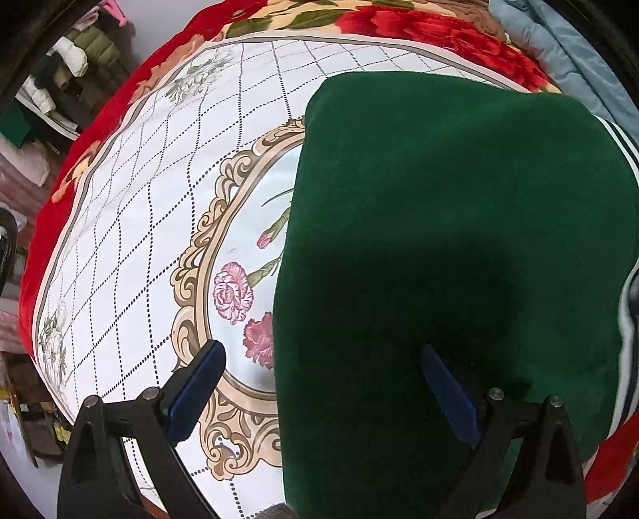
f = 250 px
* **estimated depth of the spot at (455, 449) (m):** 0.085
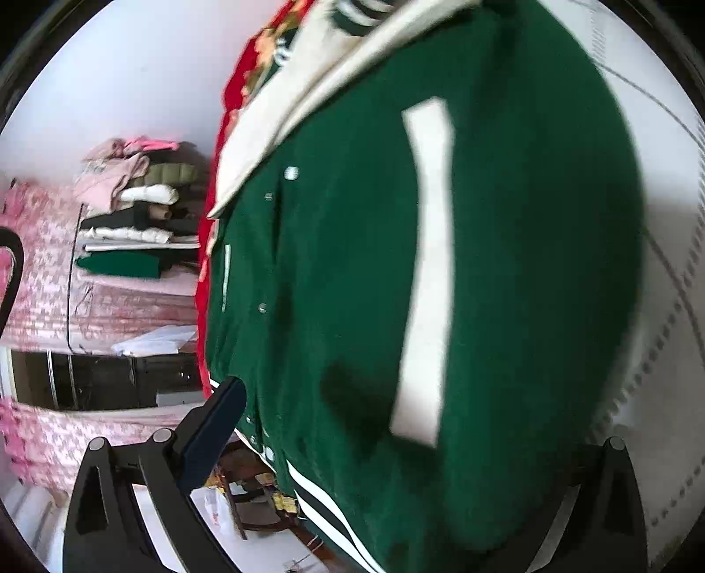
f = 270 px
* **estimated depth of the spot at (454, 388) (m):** 0.091
